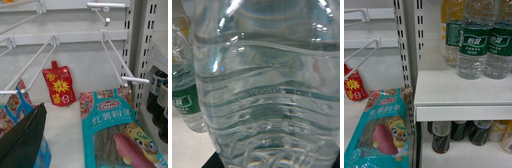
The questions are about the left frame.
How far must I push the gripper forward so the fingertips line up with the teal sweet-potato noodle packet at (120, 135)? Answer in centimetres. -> 22.2 cm ahead.
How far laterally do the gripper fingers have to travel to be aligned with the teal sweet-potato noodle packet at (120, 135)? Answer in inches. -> Estimate: 2.1 in to the right.
